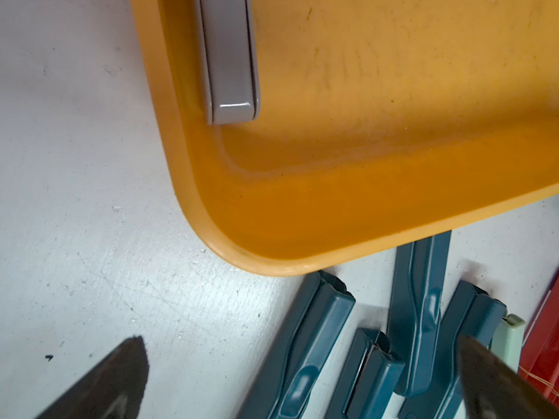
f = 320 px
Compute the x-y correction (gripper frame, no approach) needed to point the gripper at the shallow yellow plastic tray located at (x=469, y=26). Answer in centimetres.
right by 13.0 centimetres, then up by 7.3 centimetres
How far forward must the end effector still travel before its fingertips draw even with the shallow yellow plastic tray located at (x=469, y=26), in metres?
approx. 0.198 metres
